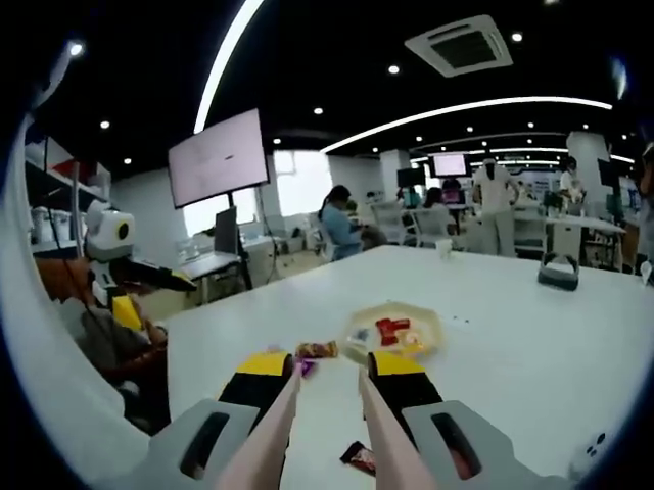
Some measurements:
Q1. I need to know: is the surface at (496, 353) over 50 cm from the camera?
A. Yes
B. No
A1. B

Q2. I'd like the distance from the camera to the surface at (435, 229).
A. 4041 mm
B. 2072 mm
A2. B

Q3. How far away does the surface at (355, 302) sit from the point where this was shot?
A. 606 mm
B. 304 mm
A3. A

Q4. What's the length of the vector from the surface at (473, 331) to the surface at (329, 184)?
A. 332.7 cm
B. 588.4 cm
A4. B

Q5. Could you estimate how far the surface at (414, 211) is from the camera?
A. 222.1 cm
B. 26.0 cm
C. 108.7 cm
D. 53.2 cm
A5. A

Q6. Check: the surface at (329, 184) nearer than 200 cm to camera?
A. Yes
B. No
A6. B

